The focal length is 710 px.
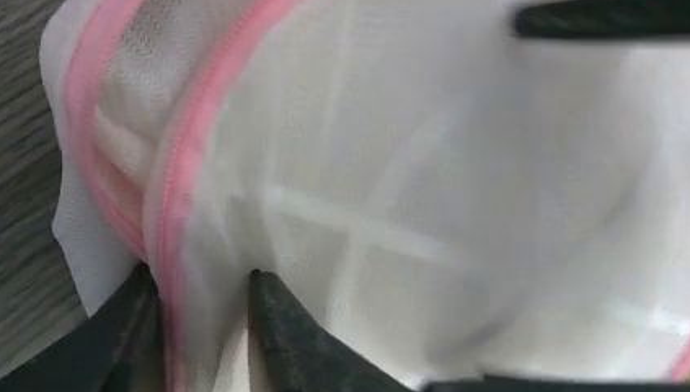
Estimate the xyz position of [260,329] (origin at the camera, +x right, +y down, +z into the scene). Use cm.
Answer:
(-1.4, 2.1, 11.3)

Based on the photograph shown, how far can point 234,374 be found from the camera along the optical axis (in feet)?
0.462

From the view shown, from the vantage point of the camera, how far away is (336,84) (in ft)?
0.447

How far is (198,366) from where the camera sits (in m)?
0.135

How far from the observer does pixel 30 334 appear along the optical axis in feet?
0.435

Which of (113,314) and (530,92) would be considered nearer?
(113,314)

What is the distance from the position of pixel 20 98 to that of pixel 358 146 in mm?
65

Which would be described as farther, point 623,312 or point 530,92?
point 623,312

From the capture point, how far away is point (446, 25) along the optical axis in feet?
0.475

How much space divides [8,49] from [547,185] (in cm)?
11.5

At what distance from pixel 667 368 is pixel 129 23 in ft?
0.513

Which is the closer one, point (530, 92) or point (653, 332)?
point (530, 92)

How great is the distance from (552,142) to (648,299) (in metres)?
0.050

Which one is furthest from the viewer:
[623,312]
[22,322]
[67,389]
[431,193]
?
[623,312]

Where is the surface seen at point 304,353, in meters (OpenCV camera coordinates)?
(-0.006, 0.021, 0.095)

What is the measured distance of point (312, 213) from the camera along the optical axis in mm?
140

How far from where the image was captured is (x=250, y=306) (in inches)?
5.06

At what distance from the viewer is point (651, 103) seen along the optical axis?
0.172 meters

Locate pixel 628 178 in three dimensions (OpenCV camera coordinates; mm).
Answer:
(62, -4, 172)

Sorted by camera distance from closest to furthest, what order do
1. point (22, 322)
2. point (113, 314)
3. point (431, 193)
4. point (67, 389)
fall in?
point (67, 389) → point (113, 314) → point (22, 322) → point (431, 193)

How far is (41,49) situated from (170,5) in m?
0.025

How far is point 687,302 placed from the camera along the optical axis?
192 millimetres
